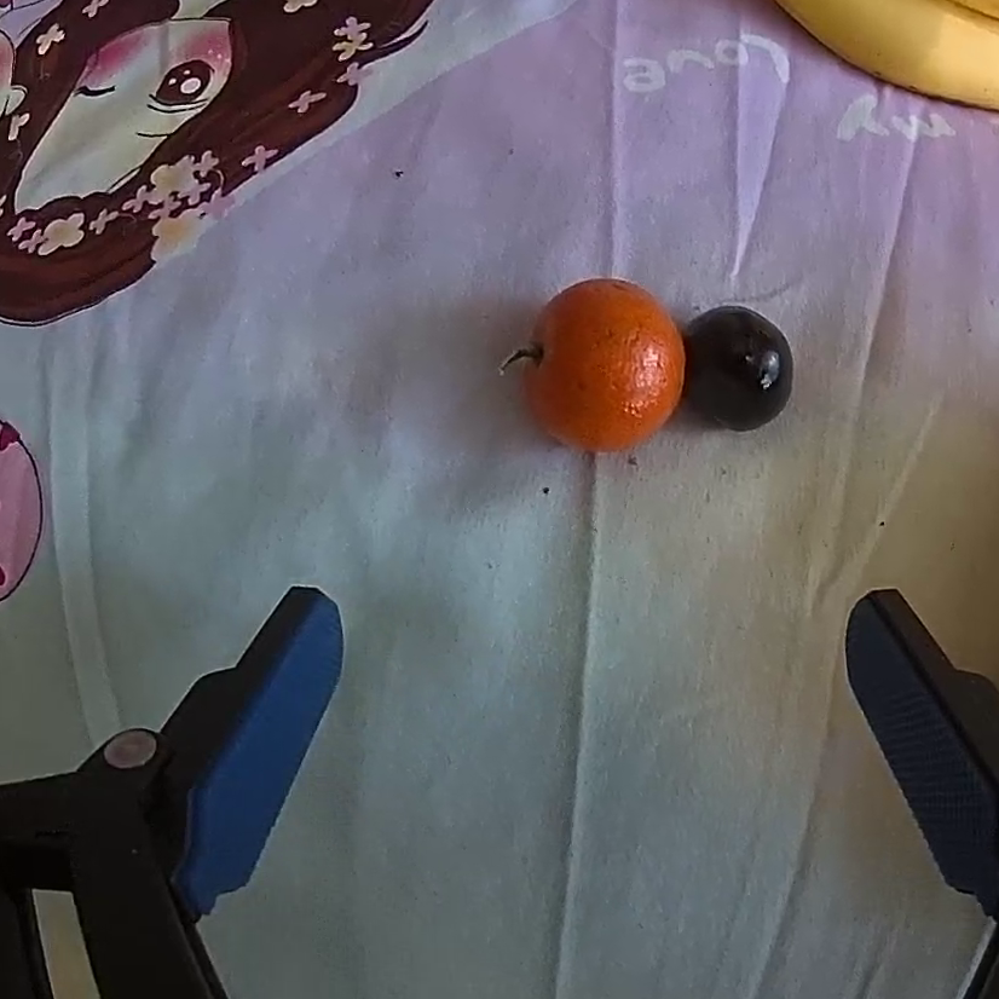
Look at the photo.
Test: the tangerine at (602, 358) width greater than 0.7 inches? Answer yes or no.
Yes.
Give me the range from the camera to the tangerine at (602, 358).
5.8 inches.
